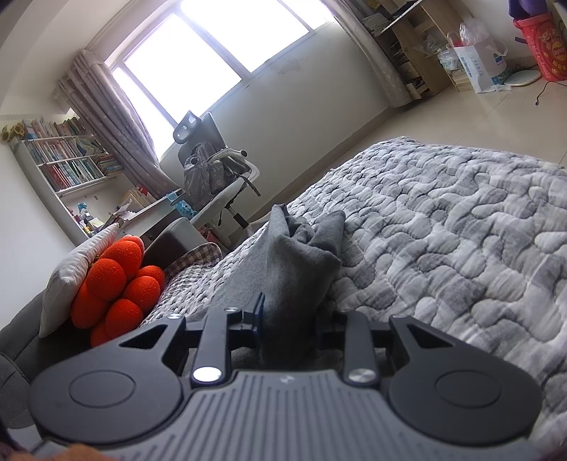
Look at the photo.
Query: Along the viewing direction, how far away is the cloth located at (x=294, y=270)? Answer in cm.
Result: That's 12.1 centimetres.
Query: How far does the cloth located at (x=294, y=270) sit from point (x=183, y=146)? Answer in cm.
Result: It's about 207.5 centimetres.
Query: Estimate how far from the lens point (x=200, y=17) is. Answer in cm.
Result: Roughly 178.1 centimetres from the viewpoint.
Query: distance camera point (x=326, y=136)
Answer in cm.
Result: Roughly 222.2 centimetres from the viewpoint.
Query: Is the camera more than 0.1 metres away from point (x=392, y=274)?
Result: yes
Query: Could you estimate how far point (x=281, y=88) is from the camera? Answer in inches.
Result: It's roughly 81.5 inches from the lens.
